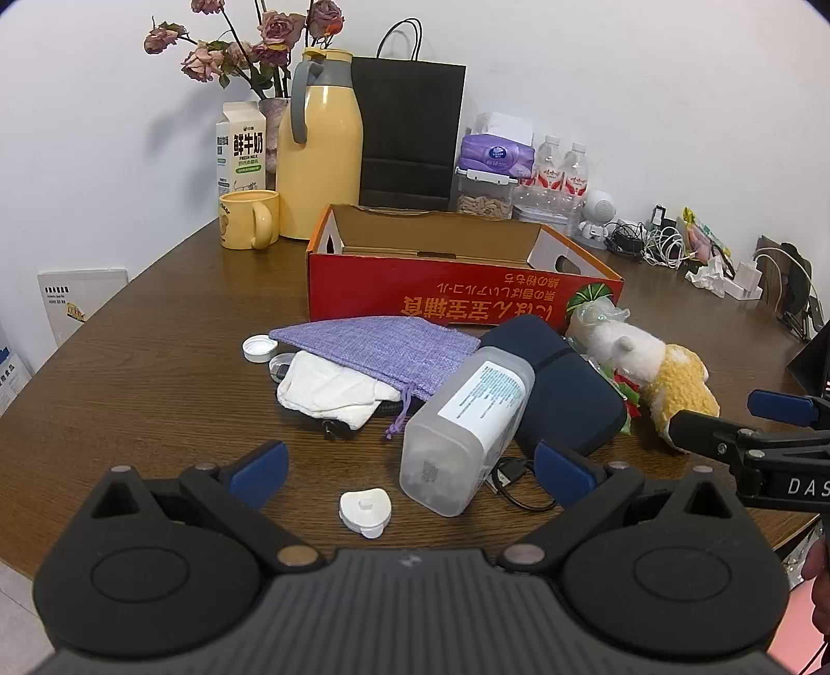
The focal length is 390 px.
[request] If a scanner bar swept this photo starting at its right side, which would it pass over sooner, the translucent bottle @ x=467, y=426 or the yellow thermos? Return JSON.
[reply] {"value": "the translucent bottle"}
[request] In a re-render with exponential distance fog, which would show stronger contrast, the translucent bottle @ x=467, y=426 or the yellow thermos? Return JSON.
[reply] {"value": "the translucent bottle"}
[request] Suppose the lens is sharp at the distance of the yellow thermos. Is the purple pouch blurry from being behind the focus or in front of the focus? Return JSON.
[reply] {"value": "in front of the focus"}
[request] Which half of the photo could you skip when looking for the part of the navy case @ x=566, y=394, right or left? Return JSON.
[reply] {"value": "left"}
[request] From the camera's view, the space between the yellow thermos and the translucent bottle @ x=467, y=426 lies on which side of the translucent bottle @ x=467, y=426, right or left? Return JSON.
[reply] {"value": "left"}
[request] Would the translucent bottle @ x=467, y=426 need a longer hook than the purple pouch to pull it in to the camera? Return JSON.
[reply] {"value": "no"}
